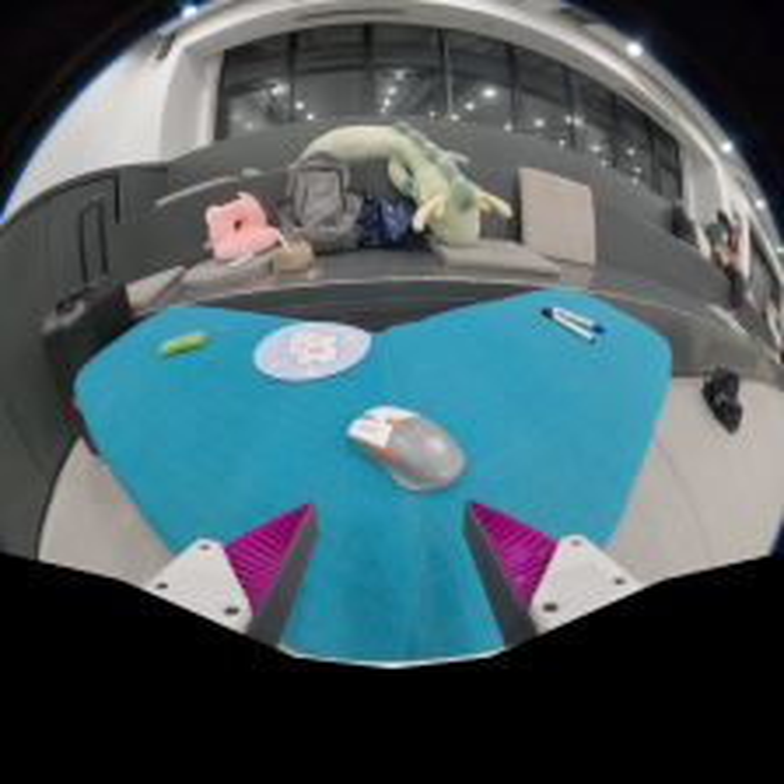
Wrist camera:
What's the distance to the pink plush toy at [239, 225] from the camera position? (Unit: centimeters) Approximately 106.1 cm
What's the camera's distance to the long green plush at [421, 169]? (Unit: centimeters) Approximately 95.3 cm
Would the grey computer mouse at [407, 446] make it through a 10 cm-wide passage? (Y/N) Y
